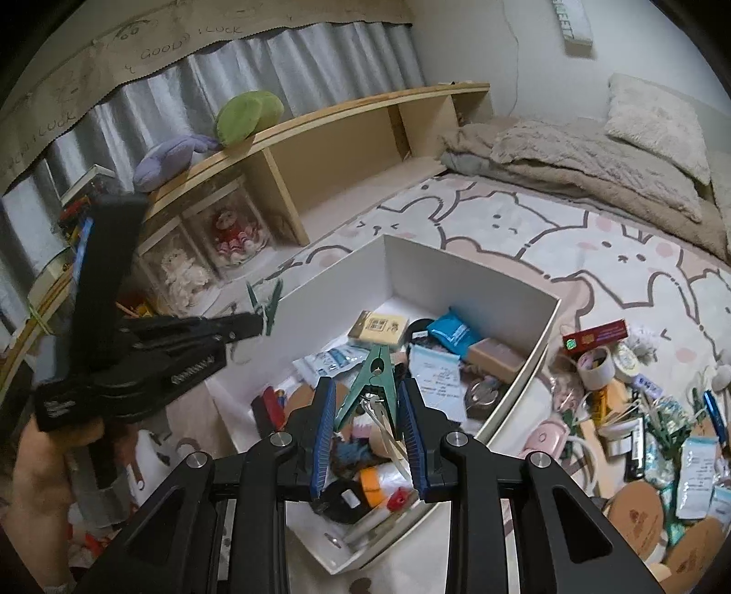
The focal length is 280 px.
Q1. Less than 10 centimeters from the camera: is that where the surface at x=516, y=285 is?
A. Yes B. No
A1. B

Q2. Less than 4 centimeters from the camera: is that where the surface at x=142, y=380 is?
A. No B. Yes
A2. A

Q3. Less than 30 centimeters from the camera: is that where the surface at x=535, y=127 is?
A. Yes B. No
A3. B

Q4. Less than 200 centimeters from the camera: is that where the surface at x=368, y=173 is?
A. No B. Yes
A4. B

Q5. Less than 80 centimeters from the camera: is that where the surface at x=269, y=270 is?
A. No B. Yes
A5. B

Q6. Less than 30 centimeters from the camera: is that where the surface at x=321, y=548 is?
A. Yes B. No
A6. A

